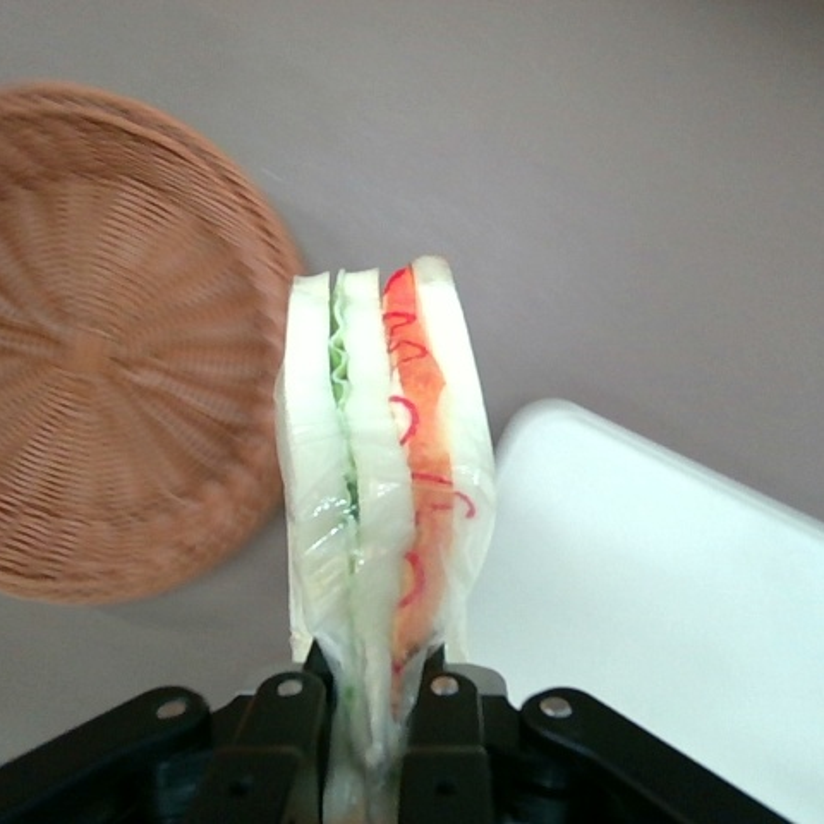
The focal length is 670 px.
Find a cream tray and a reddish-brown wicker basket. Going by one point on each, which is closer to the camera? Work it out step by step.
Cream tray: at (690, 601), depth ≈ 45.8 cm
Reddish-brown wicker basket: at (66, 342), depth ≈ 41.6 cm
Depths: 41.6 < 45.8
Answer: reddish-brown wicker basket
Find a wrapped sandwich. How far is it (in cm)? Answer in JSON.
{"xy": [381, 464], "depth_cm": 16.1}
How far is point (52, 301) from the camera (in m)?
0.413
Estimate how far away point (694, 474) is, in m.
0.449
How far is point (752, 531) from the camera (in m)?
0.454
